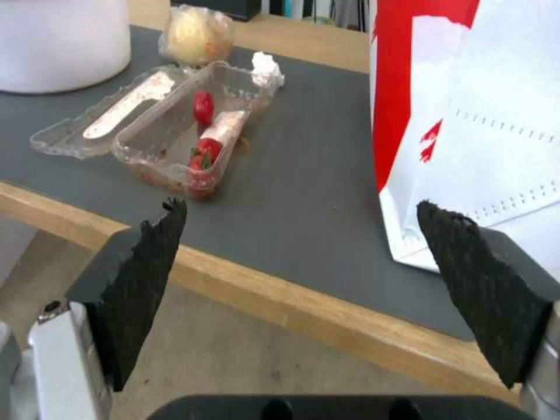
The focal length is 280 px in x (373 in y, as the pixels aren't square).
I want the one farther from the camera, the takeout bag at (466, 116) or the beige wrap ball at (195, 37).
The beige wrap ball
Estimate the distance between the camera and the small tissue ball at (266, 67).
41.3 centimetres
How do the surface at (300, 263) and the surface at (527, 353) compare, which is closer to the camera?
The surface at (527, 353)
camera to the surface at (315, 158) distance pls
31.7 centimetres
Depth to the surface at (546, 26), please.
14.5 centimetres
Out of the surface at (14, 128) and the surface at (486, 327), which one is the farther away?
The surface at (14, 128)
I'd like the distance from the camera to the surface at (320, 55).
54.1 centimetres
